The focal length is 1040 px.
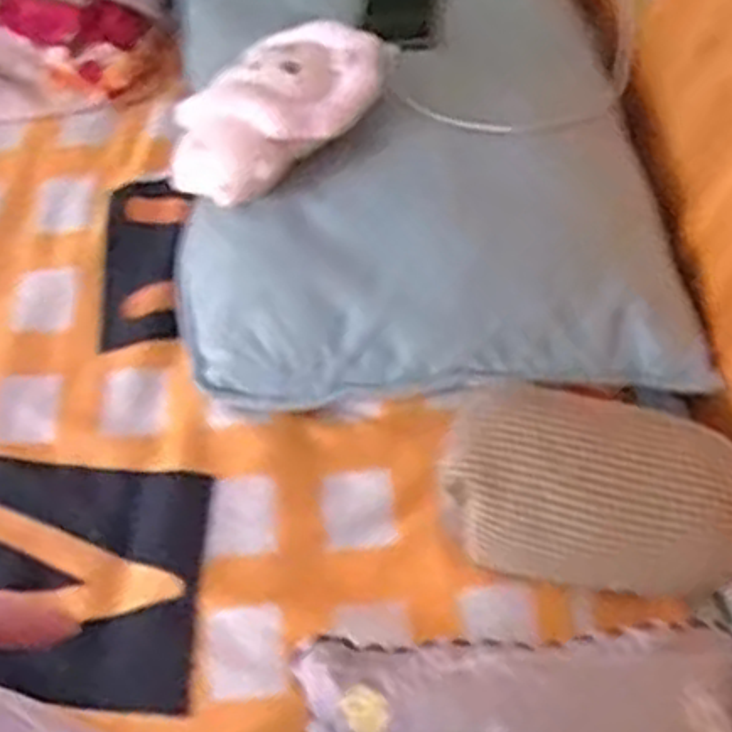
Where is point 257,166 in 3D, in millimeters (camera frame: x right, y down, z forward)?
(-90, -166, 851)

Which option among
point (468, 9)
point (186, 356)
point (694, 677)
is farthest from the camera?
point (468, 9)

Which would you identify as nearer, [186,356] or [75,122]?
[186,356]

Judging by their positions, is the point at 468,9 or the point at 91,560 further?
the point at 468,9

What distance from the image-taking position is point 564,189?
860 millimetres

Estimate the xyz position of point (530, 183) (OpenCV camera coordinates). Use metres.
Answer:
(0.135, -0.150, 0.854)

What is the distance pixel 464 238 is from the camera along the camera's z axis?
0.81 metres

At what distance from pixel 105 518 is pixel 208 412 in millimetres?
119

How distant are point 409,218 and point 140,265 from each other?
27.1 cm

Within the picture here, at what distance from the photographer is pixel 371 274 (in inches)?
32.13

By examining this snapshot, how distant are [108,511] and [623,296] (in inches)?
17.36

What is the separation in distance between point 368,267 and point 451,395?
12.8 cm

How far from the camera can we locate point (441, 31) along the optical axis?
99.3cm

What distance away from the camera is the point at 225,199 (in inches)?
33.46

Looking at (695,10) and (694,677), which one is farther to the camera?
(695,10)

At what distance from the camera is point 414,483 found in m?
0.84

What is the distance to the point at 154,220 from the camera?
0.97 m

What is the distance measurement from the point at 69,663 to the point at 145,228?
396mm

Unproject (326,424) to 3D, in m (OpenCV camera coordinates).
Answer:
(-0.033, 0.048, 0.859)

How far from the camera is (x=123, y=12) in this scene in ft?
3.55

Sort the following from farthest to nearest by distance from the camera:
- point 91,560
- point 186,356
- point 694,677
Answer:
point 186,356
point 91,560
point 694,677

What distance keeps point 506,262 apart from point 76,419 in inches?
14.76

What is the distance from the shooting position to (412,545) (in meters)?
0.81
